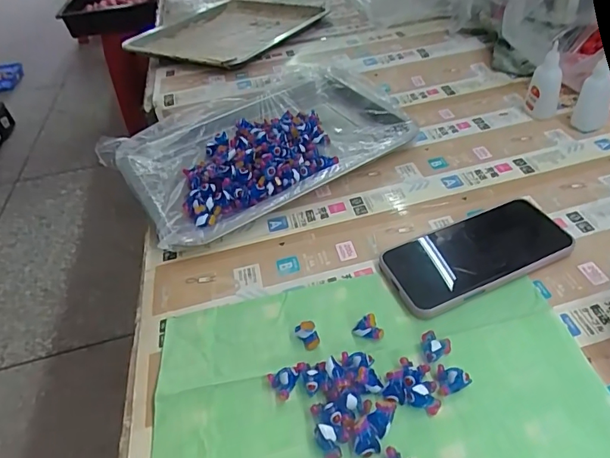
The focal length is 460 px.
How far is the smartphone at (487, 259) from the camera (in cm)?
40.4
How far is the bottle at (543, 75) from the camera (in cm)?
56.4
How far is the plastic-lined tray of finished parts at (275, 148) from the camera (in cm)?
54.4
